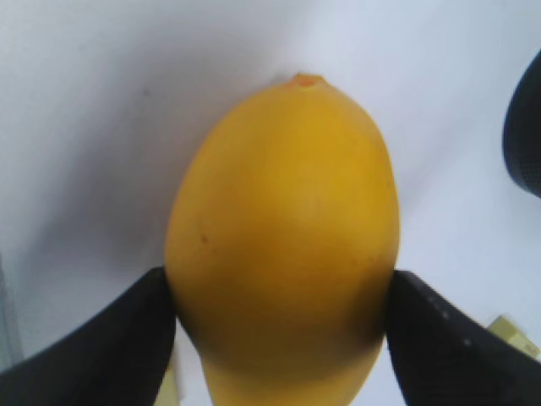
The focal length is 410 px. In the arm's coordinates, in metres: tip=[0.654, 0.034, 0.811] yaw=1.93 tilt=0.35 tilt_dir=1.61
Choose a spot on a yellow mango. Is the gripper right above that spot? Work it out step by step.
Yellow mango: at (283, 211)
Going straight down, the gripper lands at: (278, 298)
Error right in the image ≈ -0.004 m
Error up in the image ≈ 0.038 m
Image right, in the arm's axes = (cos(yaw), sin(yaw)) = (cos(1.93), sin(1.93)) = (-0.352, 0.936)
Image up, in the arm's axes = (-sin(yaw), cos(yaw)) = (-0.936, -0.352)
Move = error right · image right + error up · image up = -0.004 · (-0.352, 0.936) + 0.038 · (-0.936, -0.352) = (-0.034, -0.017) m
New position = tip + move = (0.654, 0.034) + (-0.034, -0.017) = (0.620, 0.017) m
Length of the move = √((-0.034)² + (-0.017)²) = 0.038 m
Lined up (within 0.02 m)? 0.038 ≥ 0.02, so no
